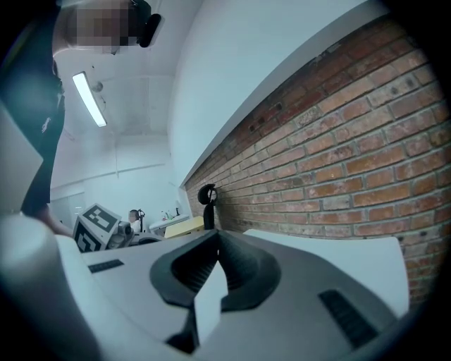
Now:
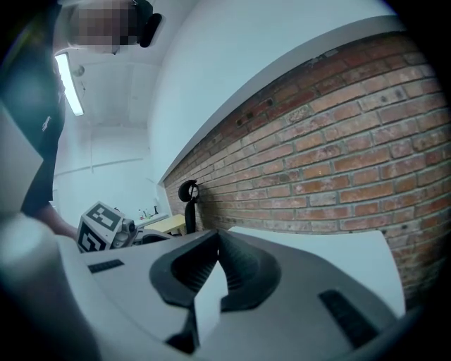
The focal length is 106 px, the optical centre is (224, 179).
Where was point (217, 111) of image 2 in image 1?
[230, 120]
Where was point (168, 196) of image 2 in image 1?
[189, 198]
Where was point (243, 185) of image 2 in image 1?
[258, 189]
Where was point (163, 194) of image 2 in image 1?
[185, 196]
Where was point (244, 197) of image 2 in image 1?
[260, 200]
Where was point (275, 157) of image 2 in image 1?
[287, 161]
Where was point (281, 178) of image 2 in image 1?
[294, 182]
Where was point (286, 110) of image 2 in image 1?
[295, 113]
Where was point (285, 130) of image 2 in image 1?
[296, 134]
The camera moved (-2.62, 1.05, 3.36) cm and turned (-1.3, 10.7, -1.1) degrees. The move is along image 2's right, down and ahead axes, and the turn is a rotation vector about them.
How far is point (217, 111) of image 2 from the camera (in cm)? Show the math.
In image 1: (230, 120)
Lens distortion: too large to triangulate
Depth by eye ~ 47.1 cm
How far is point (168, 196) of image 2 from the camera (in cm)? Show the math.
In image 1: (189, 198)
Lens distortion: too large to triangulate
Depth by eye ~ 199.6 cm
